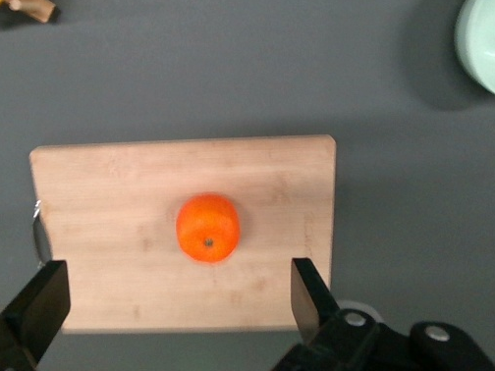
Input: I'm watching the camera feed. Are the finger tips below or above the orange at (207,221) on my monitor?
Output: below
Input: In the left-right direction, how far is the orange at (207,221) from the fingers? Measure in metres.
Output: right by 0.012 metres
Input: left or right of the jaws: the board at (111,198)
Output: left
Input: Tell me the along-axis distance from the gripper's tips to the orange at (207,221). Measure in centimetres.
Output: 20.6 centimetres
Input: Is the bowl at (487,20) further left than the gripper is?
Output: no
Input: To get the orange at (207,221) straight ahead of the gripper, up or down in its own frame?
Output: down
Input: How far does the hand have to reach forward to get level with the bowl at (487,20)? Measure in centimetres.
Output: 21.9 centimetres
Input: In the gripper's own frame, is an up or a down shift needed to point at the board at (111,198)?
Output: down
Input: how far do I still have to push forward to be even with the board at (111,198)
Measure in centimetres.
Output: 26.1 centimetres
